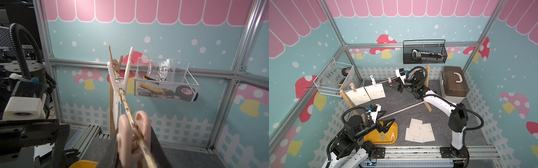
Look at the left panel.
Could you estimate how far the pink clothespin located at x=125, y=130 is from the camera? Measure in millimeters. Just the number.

58

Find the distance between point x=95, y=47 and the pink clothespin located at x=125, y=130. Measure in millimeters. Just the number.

545

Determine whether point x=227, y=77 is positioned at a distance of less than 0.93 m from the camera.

Yep

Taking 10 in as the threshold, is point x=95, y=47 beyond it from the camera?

Yep

